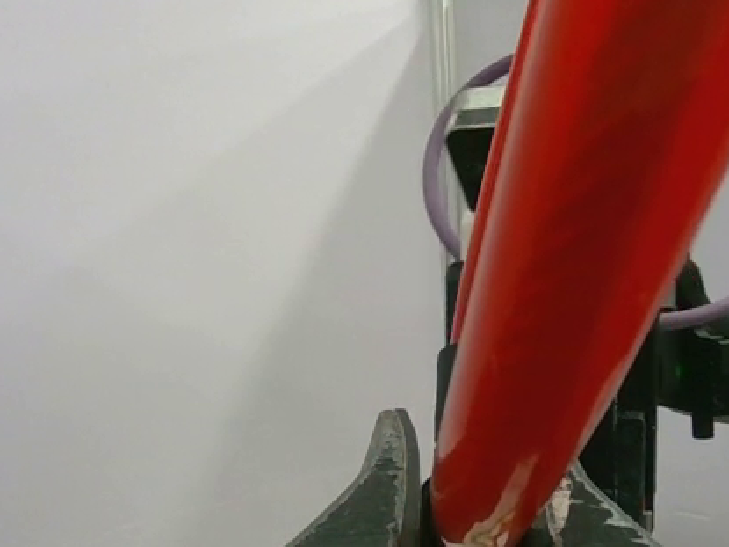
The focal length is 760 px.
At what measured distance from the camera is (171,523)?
84.2 centimetres

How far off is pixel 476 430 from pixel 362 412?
969mm

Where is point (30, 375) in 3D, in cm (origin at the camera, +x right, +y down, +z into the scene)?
(-30.7, 9.8, 76.3)

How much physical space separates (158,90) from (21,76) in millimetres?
135

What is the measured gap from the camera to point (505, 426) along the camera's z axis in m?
0.083

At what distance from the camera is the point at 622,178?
2.32 inches

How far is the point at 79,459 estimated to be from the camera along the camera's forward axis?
786mm

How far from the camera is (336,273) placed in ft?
3.359

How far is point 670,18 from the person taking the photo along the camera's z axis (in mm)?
49

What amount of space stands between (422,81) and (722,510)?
737mm

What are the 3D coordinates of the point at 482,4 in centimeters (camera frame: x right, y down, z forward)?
(17.4, -38.8, 111.8)

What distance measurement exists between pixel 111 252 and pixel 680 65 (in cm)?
82.1

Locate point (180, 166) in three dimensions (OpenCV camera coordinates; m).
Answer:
(-0.195, -0.114, 0.884)

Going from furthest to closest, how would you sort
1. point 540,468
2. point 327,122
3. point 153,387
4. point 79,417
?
point 327,122 → point 153,387 → point 79,417 → point 540,468

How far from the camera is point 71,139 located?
2.646 feet

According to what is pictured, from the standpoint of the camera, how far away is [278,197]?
0.971 m

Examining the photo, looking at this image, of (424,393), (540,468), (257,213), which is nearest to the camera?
(540,468)

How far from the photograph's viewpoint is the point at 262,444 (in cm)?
92.7

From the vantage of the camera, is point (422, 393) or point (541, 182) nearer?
point (541, 182)

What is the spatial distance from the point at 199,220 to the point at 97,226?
0.113 meters

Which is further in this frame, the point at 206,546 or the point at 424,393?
the point at 424,393

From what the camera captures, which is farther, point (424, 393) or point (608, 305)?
point (424, 393)

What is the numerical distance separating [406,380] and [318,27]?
1.610ft
